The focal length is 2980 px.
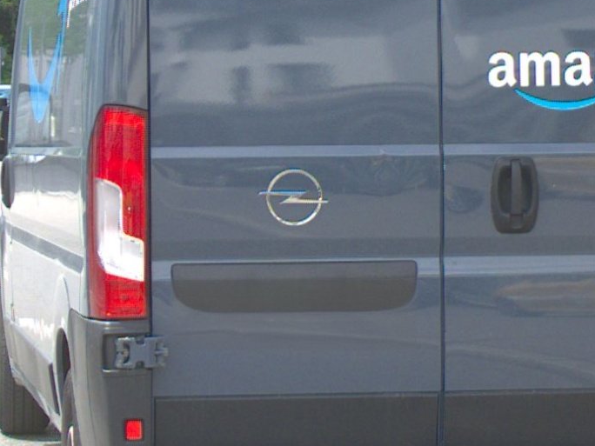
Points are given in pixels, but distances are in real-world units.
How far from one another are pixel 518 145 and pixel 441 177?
253 millimetres

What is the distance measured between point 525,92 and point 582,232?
42cm

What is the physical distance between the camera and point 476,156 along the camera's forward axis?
829cm

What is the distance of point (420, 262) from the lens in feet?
27.0

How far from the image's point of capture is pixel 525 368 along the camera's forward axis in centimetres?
828

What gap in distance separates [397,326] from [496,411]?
0.36m

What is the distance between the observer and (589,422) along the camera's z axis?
27.3 ft

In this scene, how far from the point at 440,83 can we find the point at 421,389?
84 cm

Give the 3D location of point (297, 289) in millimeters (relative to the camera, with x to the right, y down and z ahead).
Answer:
(0, 183, 8163)

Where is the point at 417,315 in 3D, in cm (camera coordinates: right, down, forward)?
(33, 25, 828)

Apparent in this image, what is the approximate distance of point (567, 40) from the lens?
827 cm

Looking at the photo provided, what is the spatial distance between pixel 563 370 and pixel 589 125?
27.3 inches

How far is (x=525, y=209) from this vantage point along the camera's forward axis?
27.1ft

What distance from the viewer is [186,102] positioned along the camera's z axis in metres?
8.08

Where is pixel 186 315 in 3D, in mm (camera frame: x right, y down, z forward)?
(-303, 249, 8144)

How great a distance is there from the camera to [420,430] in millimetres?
8247

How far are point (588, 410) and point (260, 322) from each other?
0.94 metres

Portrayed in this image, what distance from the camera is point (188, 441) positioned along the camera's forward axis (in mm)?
7974
